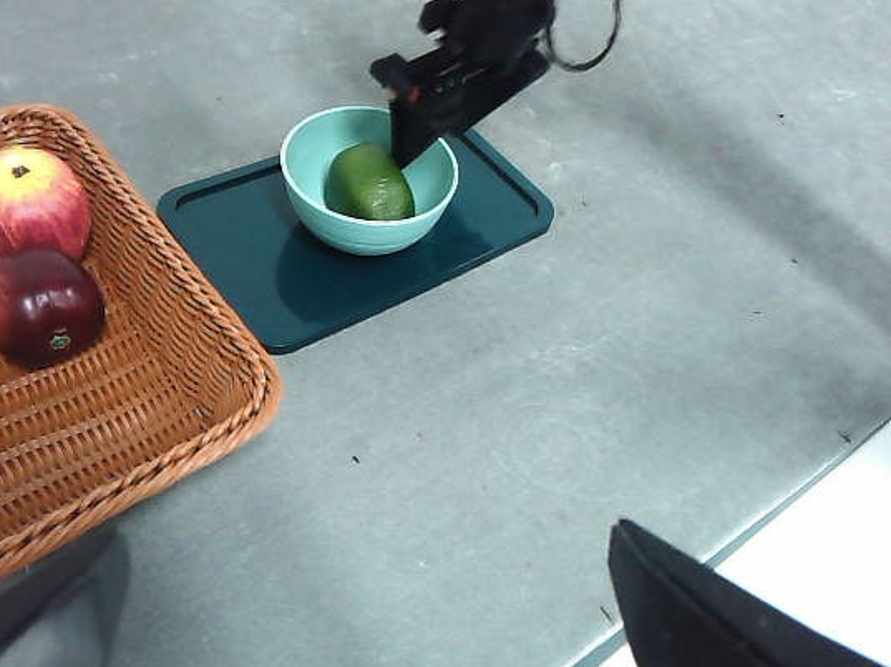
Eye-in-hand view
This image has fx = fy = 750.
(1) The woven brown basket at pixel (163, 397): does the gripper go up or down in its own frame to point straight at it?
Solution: down
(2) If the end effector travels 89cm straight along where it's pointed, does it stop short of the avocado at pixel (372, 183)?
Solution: no
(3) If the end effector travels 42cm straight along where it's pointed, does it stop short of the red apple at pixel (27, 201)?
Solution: no
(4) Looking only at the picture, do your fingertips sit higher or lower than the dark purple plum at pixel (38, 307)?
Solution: lower
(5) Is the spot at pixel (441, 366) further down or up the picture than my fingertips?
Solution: up
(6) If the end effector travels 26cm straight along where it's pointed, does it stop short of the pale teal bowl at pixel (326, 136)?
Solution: yes
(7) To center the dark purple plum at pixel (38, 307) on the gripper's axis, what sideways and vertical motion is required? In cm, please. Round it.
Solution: left 18cm, down 4cm
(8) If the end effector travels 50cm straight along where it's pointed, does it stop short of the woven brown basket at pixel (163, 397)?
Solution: no
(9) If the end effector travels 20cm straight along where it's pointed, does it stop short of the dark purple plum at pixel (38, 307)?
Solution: yes
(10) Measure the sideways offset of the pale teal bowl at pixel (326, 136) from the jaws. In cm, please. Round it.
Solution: left 3cm
